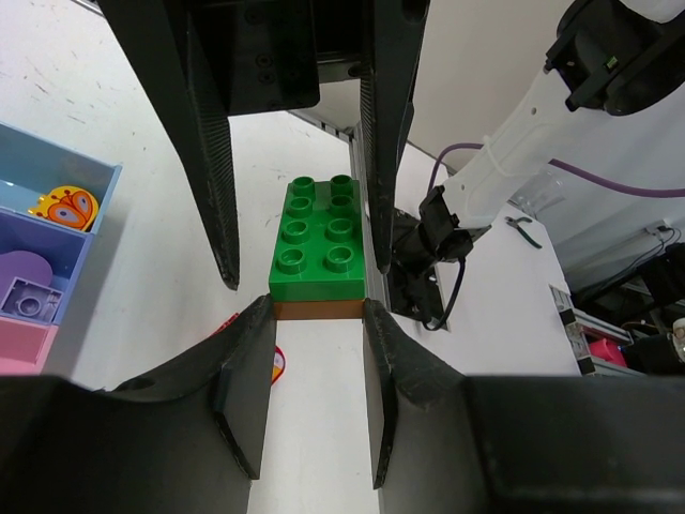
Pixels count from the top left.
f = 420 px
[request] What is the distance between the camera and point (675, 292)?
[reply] About 168.0 cm.
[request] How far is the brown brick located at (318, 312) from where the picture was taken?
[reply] About 14.6 cm.
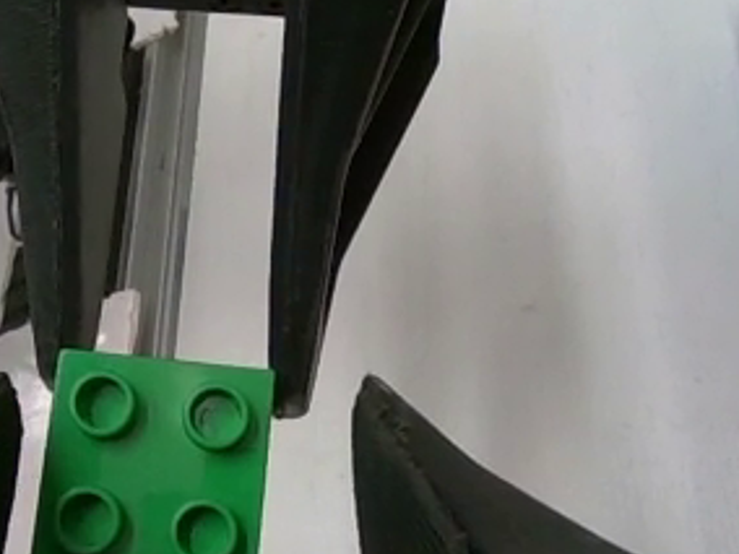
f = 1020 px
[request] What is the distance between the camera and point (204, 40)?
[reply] About 67.2 cm.
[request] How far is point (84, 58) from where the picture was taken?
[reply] About 15.1 cm.
